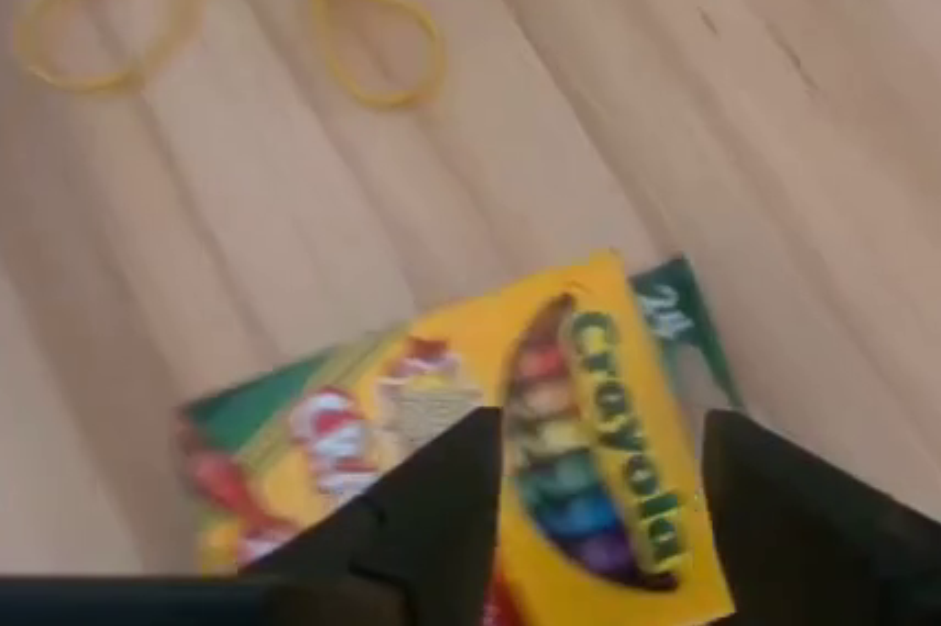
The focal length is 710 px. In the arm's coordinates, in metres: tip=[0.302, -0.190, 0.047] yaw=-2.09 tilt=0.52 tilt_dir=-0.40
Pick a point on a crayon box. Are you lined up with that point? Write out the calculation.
Crayon box: at (537, 477)
Spot straight below the gripper: (613, 433)
Error right in the picture ≈ -0.014 m
Error up in the picture ≈ -0.008 m
Picture right, in the arm's axes = (cos(yaw), sin(yaw)) = (cos(-2.09), sin(-2.09)) = (-0.496, -0.868)
Picture up, in the arm's axes = (-sin(yaw), cos(yaw)) = (0.868, -0.496)
Move = error right × picture right + error up × picture up = -0.014 × (-0.496, -0.868) + (-0.008) × (0.868, -0.496) = (0.000, 0.016) m
Goal = tip + move = (0.302, -0.190) + (0.000, 0.016) = (0.302, -0.174) m
Distance to move = √(0.000² + 0.016²) = 0.016 m
Lined up (within 0.02 m)? 0.016 < 0.02, so yes
